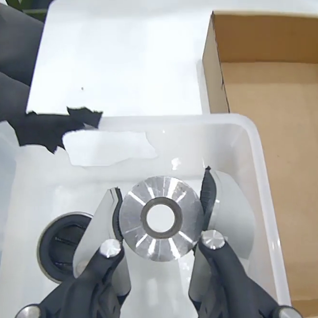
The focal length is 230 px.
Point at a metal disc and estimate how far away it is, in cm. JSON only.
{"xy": [136, 221], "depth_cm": 11.1}
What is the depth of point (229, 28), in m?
0.268
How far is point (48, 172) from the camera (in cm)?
22.7
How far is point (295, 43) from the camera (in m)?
0.290
